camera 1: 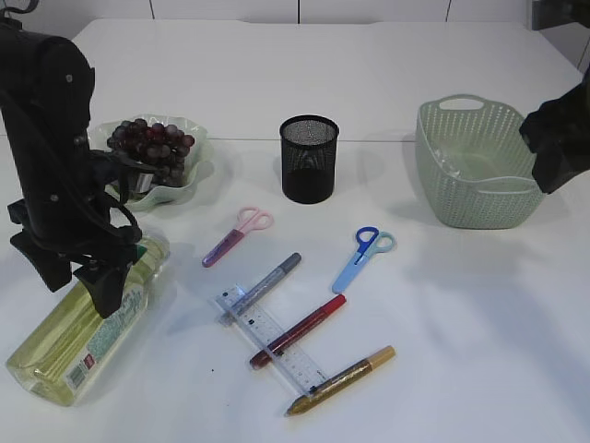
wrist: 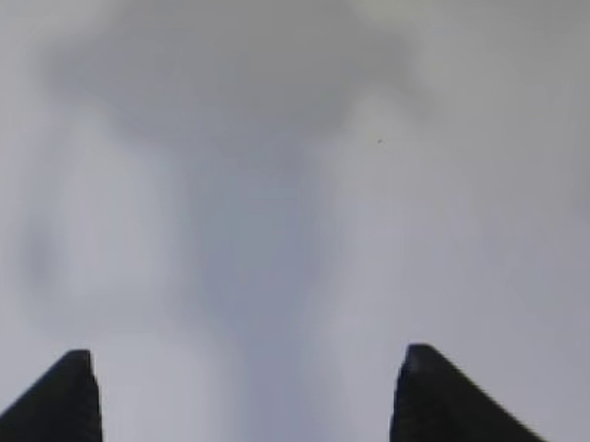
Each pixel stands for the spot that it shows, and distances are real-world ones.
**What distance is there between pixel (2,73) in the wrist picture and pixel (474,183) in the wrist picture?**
228 mm.

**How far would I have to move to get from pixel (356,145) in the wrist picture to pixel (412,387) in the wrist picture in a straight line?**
245 mm.

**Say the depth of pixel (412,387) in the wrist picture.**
109 mm.

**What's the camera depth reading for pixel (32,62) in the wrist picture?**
316 mm.

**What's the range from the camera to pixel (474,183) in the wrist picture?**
357 mm.

